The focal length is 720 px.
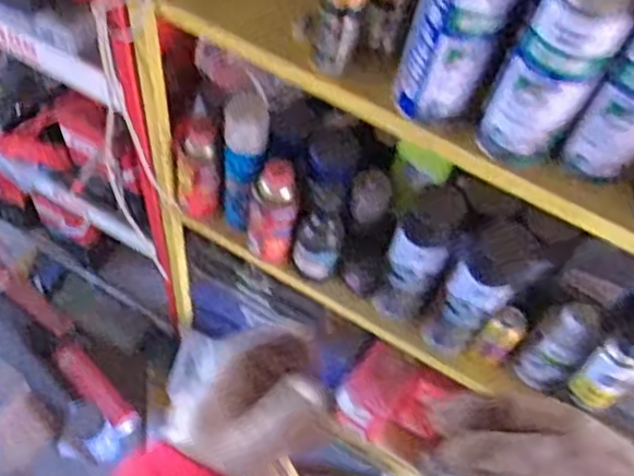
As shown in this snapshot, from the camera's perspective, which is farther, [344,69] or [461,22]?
[344,69]

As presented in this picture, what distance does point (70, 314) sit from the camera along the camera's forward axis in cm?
149.8

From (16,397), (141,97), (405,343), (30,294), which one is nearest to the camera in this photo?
(141,97)

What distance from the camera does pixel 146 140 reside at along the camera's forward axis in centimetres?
92.5

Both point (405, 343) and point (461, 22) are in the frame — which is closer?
point (461, 22)

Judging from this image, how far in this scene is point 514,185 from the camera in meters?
0.658

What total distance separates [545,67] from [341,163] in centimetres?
37.1

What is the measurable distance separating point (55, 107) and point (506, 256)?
2.160 ft

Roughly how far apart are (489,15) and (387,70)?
0.135 meters

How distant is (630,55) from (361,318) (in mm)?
541

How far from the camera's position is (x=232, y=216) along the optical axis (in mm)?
1011

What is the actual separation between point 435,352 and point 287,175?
0.309 meters

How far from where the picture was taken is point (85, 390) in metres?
1.494

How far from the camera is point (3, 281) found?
1.456m

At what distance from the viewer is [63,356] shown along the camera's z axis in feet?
4.887

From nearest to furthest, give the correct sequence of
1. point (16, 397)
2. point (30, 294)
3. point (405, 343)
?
point (405, 343) → point (16, 397) → point (30, 294)

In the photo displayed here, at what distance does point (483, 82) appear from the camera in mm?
606

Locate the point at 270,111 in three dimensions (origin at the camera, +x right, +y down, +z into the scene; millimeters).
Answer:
(-58, -148, 868)

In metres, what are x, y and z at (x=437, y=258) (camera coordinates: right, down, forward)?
(0.135, 0.025, 0.851)

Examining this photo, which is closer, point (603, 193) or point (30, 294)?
point (603, 193)

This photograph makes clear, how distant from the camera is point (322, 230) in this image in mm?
927

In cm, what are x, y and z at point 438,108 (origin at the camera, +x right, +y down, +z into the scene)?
(10.0, -10.8, 63.8)

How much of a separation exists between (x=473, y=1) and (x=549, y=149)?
14.6 cm
